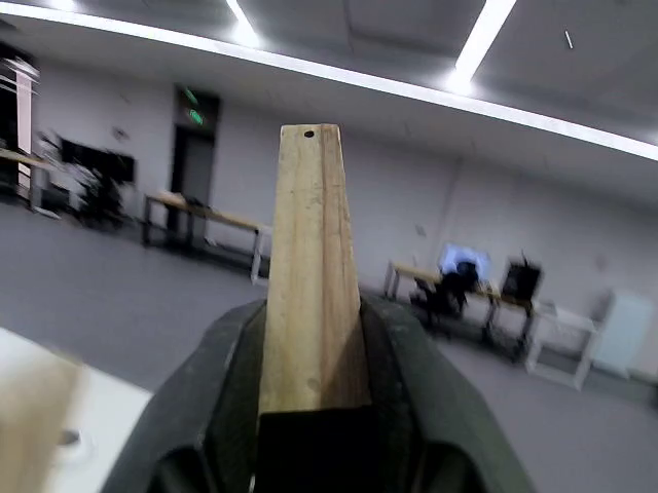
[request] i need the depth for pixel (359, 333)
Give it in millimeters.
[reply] 87
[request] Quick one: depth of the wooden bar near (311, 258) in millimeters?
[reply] 100
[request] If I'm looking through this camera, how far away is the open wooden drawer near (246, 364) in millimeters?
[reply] not in view
